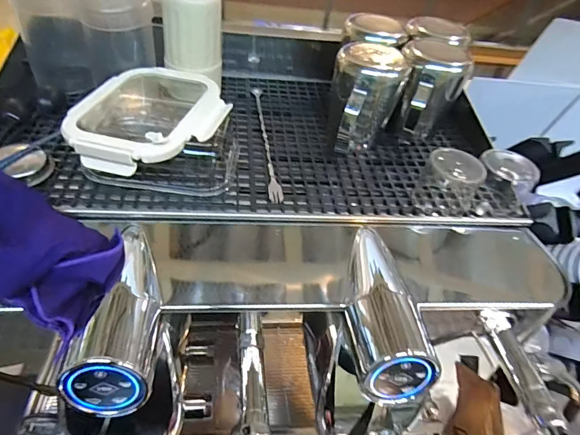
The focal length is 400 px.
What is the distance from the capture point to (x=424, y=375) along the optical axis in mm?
343

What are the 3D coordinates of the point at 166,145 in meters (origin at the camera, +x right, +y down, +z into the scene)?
(-0.121, -0.071, 0.384)

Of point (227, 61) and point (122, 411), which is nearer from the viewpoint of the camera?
point (122, 411)

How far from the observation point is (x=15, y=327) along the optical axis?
2.154ft

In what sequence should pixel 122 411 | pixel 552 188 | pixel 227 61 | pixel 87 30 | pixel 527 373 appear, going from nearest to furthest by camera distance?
pixel 122 411
pixel 527 373
pixel 87 30
pixel 227 61
pixel 552 188

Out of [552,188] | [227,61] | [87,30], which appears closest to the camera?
[87,30]

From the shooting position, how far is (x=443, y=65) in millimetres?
515

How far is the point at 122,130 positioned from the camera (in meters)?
0.486

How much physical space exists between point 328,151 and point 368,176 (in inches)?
2.49

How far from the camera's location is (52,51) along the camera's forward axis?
1.650ft

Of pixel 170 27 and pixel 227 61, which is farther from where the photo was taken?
pixel 227 61

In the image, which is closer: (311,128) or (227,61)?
(311,128)

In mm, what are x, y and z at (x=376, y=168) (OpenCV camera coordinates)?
(109, -62, 509)

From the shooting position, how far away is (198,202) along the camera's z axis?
0.426 metres

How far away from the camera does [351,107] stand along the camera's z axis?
0.462 metres

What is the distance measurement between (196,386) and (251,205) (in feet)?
0.999

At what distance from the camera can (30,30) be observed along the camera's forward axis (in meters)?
0.478

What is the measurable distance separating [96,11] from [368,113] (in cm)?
34.4

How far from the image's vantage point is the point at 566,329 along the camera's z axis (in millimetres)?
647

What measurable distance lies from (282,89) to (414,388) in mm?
456

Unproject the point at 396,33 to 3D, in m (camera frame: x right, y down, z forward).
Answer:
(0.147, -0.256, 0.559)

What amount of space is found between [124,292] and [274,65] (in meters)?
0.472

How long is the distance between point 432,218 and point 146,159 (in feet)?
1.027
